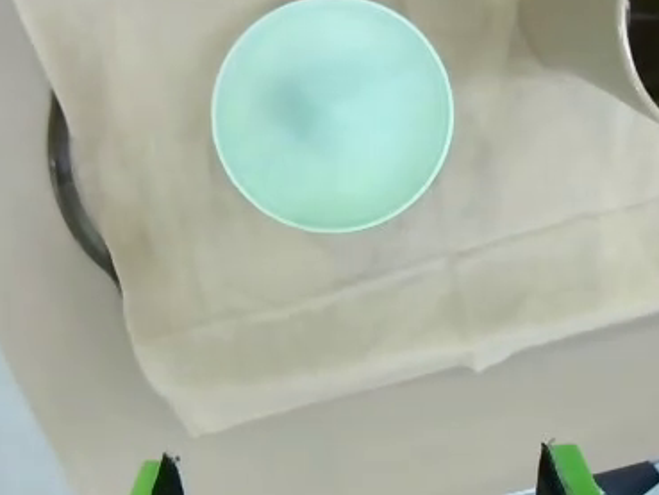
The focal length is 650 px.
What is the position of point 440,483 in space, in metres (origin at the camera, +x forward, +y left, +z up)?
(0.454, -0.079, -0.175)

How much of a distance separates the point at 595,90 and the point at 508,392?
0.687 ft

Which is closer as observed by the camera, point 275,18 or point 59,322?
point 275,18

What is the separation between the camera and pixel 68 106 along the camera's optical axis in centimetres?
34.0

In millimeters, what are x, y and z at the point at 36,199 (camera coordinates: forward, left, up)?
(382, 186, 32)

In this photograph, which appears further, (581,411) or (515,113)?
(581,411)

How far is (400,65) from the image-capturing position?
31.6 cm

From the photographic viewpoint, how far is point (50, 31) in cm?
32.7

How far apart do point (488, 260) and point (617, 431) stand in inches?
7.16

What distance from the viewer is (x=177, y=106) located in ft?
1.163

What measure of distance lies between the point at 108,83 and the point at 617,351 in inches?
14.48

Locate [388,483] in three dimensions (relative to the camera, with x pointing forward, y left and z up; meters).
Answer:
(0.454, -0.041, -0.173)

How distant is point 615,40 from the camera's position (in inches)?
7.28

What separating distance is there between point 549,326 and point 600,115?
0.131 meters

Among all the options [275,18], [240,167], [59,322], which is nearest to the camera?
[275,18]

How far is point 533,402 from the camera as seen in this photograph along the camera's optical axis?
0.427m

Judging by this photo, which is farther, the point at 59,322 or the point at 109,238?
the point at 59,322

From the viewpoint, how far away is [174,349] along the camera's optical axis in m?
0.399

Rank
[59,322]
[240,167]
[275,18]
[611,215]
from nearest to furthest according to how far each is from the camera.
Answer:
[275,18] → [240,167] → [611,215] → [59,322]

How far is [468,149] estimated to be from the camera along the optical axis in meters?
0.358

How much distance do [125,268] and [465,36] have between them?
236 millimetres

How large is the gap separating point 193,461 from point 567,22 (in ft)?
1.248

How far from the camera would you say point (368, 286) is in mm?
390
